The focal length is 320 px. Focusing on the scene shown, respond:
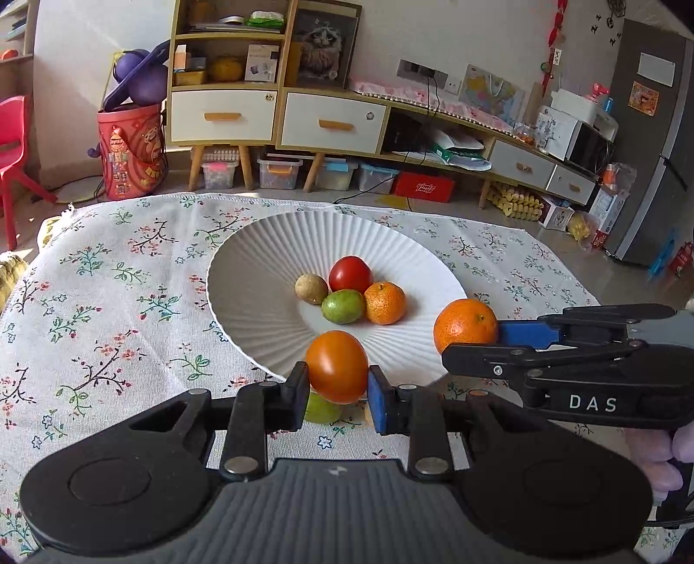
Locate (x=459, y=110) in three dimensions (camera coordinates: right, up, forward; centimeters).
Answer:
(50.1, 76.8, 110.9)

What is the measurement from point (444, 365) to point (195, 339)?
0.17m

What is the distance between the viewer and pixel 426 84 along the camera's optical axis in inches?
46.28

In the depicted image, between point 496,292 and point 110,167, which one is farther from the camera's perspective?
point 110,167

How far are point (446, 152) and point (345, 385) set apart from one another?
4.304ft

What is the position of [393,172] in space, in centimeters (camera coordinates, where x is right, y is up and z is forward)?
(22.7, 50.7, 123.4)

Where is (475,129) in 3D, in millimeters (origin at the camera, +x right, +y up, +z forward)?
(605, 736, 1190)

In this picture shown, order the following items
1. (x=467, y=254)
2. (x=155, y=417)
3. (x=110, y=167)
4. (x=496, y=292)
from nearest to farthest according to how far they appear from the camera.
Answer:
(x=155, y=417) → (x=496, y=292) → (x=467, y=254) → (x=110, y=167)

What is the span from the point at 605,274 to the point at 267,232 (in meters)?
1.89

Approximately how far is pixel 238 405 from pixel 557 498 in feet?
0.28

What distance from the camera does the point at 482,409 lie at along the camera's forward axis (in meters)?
0.08

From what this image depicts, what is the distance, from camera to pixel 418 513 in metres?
0.05

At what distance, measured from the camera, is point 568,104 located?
1148 mm

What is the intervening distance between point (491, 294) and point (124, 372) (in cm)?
36.9

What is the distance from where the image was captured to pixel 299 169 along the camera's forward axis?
1162mm

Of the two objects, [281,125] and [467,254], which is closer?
[467,254]

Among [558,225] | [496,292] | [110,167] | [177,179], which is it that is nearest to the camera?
[496,292]

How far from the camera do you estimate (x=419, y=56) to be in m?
1.09

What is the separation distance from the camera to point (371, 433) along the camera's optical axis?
196 mm

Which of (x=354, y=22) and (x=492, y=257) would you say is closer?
(x=492, y=257)

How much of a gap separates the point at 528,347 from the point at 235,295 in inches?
7.43

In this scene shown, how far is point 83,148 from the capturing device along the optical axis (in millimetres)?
970

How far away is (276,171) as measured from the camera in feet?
3.68
